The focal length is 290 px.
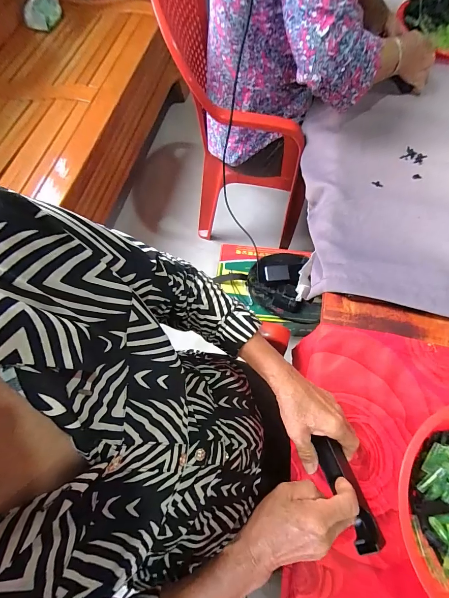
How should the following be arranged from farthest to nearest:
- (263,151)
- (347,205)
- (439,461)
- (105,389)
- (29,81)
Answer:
1. (29,81)
2. (263,151)
3. (347,205)
4. (439,461)
5. (105,389)

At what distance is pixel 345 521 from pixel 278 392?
0.14 meters

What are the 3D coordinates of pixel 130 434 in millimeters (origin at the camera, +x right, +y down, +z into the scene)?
(-78, 115, 231)

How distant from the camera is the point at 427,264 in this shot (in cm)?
48.4

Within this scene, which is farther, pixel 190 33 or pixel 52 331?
pixel 190 33

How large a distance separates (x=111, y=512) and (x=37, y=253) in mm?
209

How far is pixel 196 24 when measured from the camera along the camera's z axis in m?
0.85

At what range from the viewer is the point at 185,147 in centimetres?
152.8

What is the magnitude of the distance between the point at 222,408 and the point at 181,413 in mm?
111

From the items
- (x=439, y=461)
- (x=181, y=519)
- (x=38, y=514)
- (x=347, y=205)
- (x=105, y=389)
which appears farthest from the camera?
(x=347, y=205)

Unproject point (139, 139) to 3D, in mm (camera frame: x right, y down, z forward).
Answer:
(-388, -718, 1423)

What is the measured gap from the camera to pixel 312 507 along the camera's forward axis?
0.852ft

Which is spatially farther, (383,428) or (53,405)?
(383,428)

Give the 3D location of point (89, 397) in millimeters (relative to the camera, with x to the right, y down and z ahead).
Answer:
(-99, 75, 209)

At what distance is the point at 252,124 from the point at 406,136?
33.7 cm

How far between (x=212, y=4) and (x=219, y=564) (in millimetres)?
906

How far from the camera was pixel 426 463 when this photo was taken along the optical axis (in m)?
0.34

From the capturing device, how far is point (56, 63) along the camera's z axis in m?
1.35

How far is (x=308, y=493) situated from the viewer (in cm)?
28.6

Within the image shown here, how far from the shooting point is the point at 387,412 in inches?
15.35

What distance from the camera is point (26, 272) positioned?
0.666 ft

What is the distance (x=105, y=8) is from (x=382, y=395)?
183.3 cm

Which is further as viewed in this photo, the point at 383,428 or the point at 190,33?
the point at 190,33
